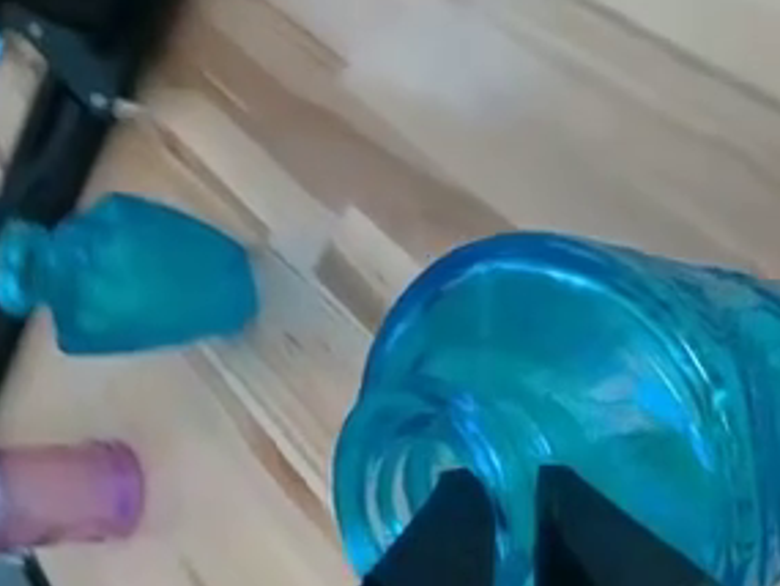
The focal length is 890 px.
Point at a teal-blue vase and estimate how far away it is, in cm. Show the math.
Pixel: (138, 275)
Endpoints: (109, 198), (133, 353)
Size in pixels = sqrt((133 - 109)^2 + (353 - 198)^2) = 157 px
True size ≈ 7.9 cm
Distance = focal length * true size / size in pixels = 890 * 7.9 / 157 = 44.8 cm
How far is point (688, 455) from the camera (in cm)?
10.9
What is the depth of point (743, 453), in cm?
11.6
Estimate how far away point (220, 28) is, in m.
0.53
